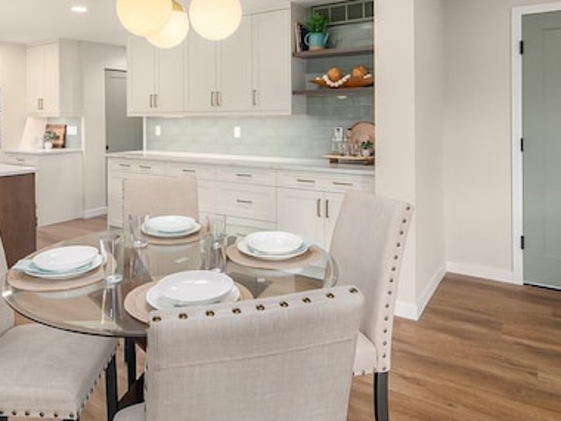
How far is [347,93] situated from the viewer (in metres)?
4.36

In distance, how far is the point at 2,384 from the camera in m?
1.51

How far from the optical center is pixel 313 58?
4566 mm

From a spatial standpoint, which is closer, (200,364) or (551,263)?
(200,364)

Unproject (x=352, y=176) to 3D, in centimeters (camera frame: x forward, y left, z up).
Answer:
(384, -51, 26)

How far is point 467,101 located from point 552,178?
83 centimetres

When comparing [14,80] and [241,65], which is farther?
[14,80]

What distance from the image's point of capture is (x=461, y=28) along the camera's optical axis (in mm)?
4213

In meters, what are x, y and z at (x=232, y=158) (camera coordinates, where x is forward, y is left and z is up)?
(5.02, 0.49, 0.52)

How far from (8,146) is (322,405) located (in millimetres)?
6291

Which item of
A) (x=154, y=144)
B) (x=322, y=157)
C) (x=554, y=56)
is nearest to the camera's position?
(x=554, y=56)

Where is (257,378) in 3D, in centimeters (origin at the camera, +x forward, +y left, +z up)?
(99, 5, -32)

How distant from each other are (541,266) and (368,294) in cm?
268

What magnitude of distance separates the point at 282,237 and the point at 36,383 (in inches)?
43.8

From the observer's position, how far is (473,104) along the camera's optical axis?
4.25 metres

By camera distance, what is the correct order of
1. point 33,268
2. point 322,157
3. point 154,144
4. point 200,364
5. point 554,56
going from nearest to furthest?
point 200,364
point 33,268
point 554,56
point 322,157
point 154,144

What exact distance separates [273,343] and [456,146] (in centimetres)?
374

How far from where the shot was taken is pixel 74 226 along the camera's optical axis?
5.87 meters

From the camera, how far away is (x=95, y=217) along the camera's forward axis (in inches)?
254

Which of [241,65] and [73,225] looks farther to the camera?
[73,225]

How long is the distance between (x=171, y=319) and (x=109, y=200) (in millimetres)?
4807

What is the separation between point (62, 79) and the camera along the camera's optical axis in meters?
5.88

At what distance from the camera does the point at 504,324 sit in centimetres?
350
